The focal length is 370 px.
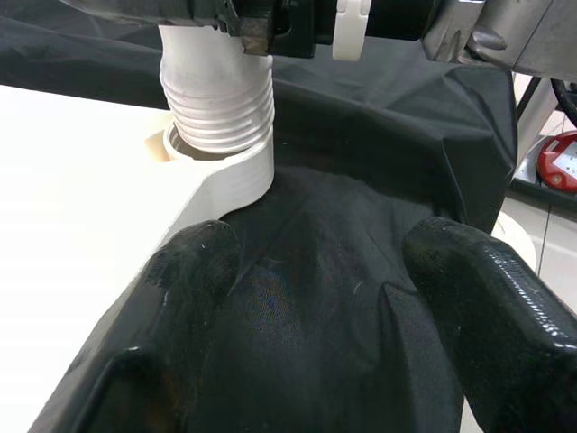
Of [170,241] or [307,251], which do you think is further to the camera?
[307,251]

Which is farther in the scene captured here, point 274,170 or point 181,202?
point 274,170

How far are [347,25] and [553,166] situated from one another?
120.3cm

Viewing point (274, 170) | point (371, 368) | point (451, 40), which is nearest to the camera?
point (451, 40)

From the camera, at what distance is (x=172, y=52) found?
0.158 m

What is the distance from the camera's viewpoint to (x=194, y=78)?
0.528 ft

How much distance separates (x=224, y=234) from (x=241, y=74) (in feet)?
0.319

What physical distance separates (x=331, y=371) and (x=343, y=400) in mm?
12

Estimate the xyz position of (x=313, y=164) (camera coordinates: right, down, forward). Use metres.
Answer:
(0.014, -0.034, 0.244)

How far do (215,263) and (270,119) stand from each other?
0.127 m

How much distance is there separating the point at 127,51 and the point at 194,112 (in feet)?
0.392

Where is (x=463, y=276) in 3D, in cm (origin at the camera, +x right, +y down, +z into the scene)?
(3.4, 1.2, 7.2)

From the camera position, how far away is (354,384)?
0.154 m

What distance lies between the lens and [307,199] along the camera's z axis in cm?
22.0

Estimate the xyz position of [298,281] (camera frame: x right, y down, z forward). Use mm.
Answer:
(4, 34, 185)

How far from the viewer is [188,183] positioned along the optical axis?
174mm

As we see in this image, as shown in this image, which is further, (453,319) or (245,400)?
(245,400)

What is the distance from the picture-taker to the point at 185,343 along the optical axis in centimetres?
6.2

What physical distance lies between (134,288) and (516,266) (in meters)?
0.070

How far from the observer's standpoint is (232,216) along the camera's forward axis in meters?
0.214

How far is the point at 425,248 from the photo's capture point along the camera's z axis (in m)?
0.089

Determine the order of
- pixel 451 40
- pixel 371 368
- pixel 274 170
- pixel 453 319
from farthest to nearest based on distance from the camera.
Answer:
pixel 274 170, pixel 371 368, pixel 451 40, pixel 453 319

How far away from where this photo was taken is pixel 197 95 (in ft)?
0.547
